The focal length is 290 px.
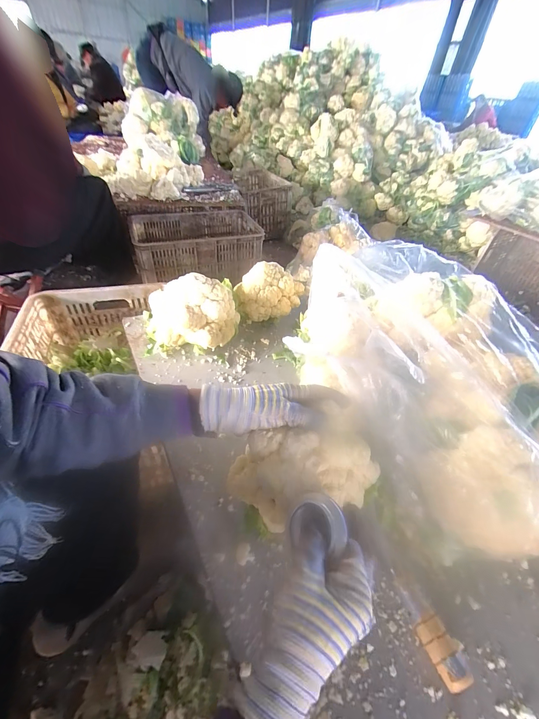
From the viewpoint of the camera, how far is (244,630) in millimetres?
289

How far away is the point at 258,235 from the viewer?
122.3 centimetres

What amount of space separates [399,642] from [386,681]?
0.106 ft

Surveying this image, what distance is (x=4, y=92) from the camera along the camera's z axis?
759mm

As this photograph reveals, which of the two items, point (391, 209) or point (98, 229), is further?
point (391, 209)

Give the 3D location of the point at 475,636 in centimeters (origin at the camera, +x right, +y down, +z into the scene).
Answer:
(20.9, 28.2, 29.7)

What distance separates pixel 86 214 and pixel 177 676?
1438 millimetres

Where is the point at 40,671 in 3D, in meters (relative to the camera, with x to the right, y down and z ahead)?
(-0.372, 0.506, 0.475)

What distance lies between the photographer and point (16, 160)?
0.836m

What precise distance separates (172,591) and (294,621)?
0.439 metres

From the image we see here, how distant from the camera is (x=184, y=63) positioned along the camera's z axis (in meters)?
1.981

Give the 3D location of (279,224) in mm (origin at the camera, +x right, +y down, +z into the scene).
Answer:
(61, -840, 1827)

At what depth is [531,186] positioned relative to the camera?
1409 millimetres

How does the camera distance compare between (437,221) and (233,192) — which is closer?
(233,192)

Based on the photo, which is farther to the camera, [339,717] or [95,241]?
[95,241]

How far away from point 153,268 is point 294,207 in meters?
1.766

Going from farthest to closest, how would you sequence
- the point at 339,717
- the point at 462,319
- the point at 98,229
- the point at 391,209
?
1. the point at 391,209
2. the point at 98,229
3. the point at 462,319
4. the point at 339,717

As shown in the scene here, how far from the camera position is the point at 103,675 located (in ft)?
1.466

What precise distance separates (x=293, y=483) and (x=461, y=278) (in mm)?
435

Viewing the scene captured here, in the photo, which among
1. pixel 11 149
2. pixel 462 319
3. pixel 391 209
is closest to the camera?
pixel 462 319

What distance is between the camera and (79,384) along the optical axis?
11.53 inches

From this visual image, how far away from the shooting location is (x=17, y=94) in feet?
2.530

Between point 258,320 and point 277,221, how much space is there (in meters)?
1.418
